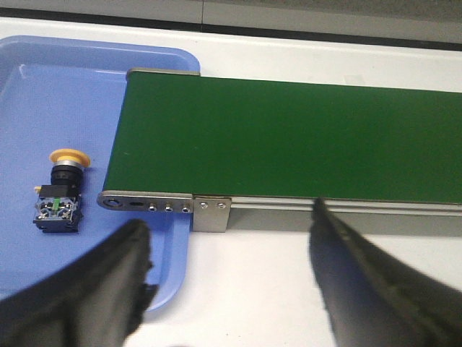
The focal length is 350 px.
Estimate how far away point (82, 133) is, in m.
0.41
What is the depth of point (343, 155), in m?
0.35
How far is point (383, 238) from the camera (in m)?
0.38
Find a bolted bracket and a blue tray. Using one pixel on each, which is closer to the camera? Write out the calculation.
Bolted bracket: at (211, 215), depth ≈ 33.2 cm
Blue tray: at (63, 86), depth ≈ 45.2 cm
Depths: 33.2 < 45.2
Closer to the camera: bolted bracket
